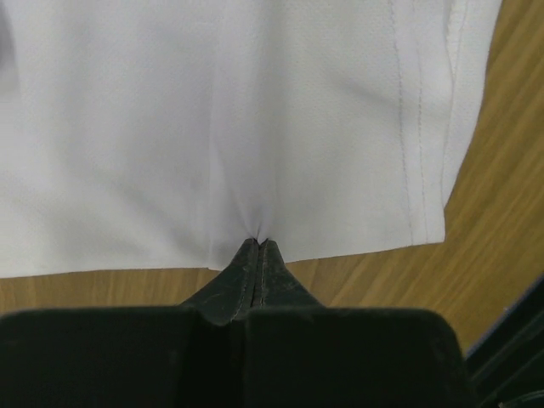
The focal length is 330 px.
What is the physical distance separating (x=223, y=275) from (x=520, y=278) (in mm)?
169

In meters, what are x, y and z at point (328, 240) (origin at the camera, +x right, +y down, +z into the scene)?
(0.027, 0.016, 0.164)

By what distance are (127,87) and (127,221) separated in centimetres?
6.1

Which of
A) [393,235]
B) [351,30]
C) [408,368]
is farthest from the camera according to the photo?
[393,235]

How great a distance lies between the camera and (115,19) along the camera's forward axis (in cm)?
11.4

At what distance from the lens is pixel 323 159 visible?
0.142 metres

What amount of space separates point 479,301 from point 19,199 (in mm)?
241

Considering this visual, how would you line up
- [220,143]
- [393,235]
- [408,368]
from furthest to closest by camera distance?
[393,235] > [220,143] > [408,368]

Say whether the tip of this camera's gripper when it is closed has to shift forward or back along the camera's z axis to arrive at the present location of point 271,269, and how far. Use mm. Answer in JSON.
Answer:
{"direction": "back", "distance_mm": 46}

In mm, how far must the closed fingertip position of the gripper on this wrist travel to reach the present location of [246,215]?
16

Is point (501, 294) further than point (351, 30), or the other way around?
point (501, 294)

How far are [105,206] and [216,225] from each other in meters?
0.051

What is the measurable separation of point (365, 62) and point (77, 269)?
0.553 ft

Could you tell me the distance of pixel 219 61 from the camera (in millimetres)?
122

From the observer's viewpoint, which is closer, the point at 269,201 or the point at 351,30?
the point at 351,30

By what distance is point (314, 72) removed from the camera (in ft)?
0.407

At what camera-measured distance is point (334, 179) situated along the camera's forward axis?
0.482 feet

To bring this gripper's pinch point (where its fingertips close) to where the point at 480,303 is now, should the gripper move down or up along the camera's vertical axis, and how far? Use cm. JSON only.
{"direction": "down", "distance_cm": 3.8}

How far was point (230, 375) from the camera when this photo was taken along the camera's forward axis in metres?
0.057

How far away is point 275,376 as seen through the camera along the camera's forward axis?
3.0 centimetres

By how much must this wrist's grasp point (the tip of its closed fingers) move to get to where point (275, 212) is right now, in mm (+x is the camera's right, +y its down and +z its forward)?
(6, -15, 5)

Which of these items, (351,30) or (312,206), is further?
(312,206)

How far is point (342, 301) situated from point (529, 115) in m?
0.123

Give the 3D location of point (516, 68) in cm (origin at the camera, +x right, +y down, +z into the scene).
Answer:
(9.1, -5.3, 12.4)

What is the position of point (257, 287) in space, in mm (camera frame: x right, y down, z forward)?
(-4, 21, 90)

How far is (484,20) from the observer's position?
0.115 metres

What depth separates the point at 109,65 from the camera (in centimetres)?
12.2
